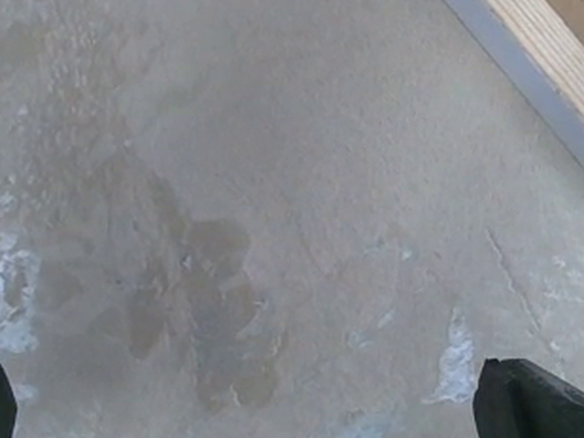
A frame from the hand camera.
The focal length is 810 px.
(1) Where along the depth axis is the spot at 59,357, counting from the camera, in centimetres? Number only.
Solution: 23.7
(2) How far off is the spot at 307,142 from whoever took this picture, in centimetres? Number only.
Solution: 24.5
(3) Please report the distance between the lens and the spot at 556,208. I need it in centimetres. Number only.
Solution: 25.3
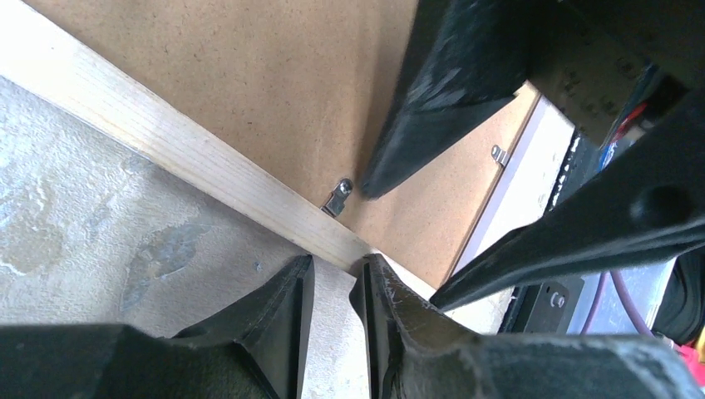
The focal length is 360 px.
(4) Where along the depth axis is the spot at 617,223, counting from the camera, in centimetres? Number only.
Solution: 6.9
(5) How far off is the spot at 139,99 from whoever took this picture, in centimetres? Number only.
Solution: 8.8
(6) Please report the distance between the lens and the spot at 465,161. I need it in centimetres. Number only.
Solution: 19.5
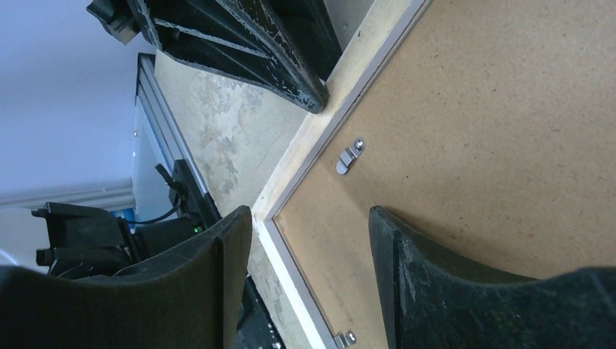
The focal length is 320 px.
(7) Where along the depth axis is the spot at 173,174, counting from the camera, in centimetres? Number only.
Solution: 38.4
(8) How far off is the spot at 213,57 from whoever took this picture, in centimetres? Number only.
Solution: 14.9
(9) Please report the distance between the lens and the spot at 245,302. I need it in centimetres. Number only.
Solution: 30.2
